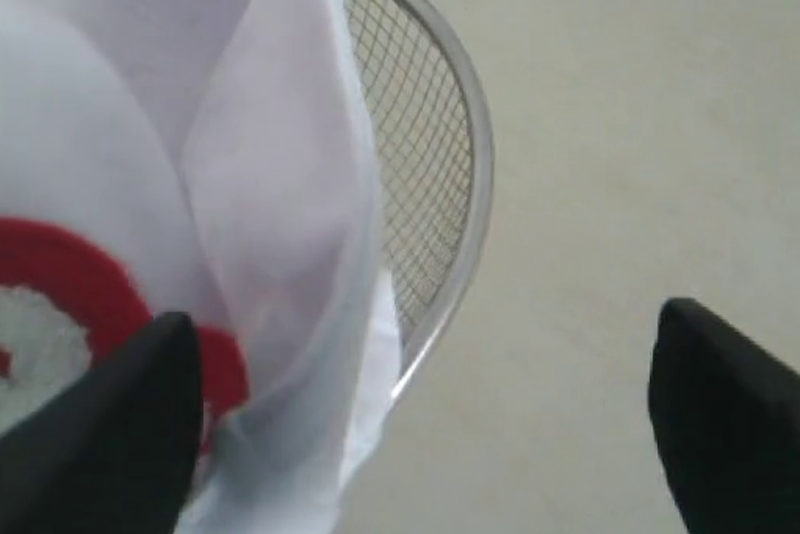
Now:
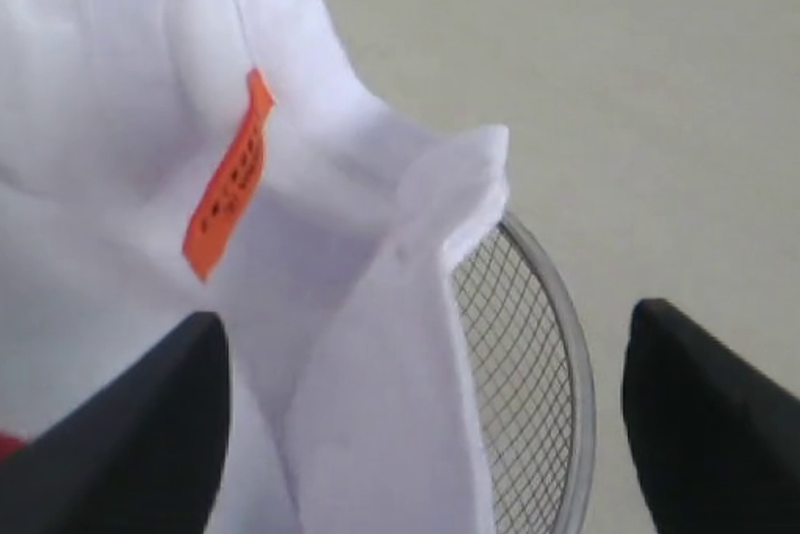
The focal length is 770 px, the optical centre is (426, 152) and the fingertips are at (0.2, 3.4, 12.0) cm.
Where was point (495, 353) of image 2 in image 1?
[400, 127]
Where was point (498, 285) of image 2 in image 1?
[399, 64]
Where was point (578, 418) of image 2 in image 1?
[477, 162]
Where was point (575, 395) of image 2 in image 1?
[474, 147]
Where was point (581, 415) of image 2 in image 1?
[480, 160]
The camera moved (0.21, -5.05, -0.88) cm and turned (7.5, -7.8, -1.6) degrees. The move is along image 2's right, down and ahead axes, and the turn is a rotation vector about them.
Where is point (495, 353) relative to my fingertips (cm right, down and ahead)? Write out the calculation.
Same point in image 1: (400, 127)
Lens distortion: small
Without the rotation = (400, 127) rotated by (-7.5, 7.8, 1.6) degrees = (505, 229)
Parallax in y = 229 - 353 = -124 px
Pixels from centre = 229 - 152 = 77 px
Depth = (focal length × move down - pixels from centre × move ahead) / parallax = (770 × (-5.05) - 77 × (-0.88)) / (-124) = (-3888.5 - (-67.76)) / (-124) = -3820.74 / (-124) = 30.8 cm
Right of the camera = (x - centre x) × depth / focal length = (495 - 426) × 30.8 / 770 = 2.8 cm
Down from the camera = (y - centre y) × depth / focal length = (353 - 152) × 30.8 / 770 = 8.0 cm
Offset = (right, down, depth) - fingertips = (2.8, 8.0, 30.8) - (0.2, 3.4, 12.0) = (2.6, 4.6, 18.8) cm
Between the fingers? no
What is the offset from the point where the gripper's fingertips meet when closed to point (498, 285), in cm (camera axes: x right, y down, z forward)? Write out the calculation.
Same point in image 1: (399, 64)
Lens distortion: small
Without the rotation = (399, 64) rotated by (-7.5, 7.8, 1.6) degrees = (505, 166)
Parallax in y = 166 - 285 = -119 px
Pixels from centre = 166 - 152 = 14 px
Depth = (focal length × move down - pixels from centre × move ahead) / parallax = (770 × (-5.05) - 14 × (-0.88)) / (-119) = (-3888.5 - (-12.32)) / (-119) = -3876.18 / (-119) = 32.6 cm
Right of the camera = (x - centre x) × depth / focal length = (498 - 426) × 32.6 / 770 = 3.0 cm
Down from the camera = (y - centre y) × depth / focal length = (285 - 152) × 32.6 / 770 = 5.6 cm
Offset = (right, down, depth) - fingertips = (3.0, 5.6, 32.6) - (0.2, 3.4, 12.0) = (2.8, 2.2, 20.6) cm
Between the fingers? no
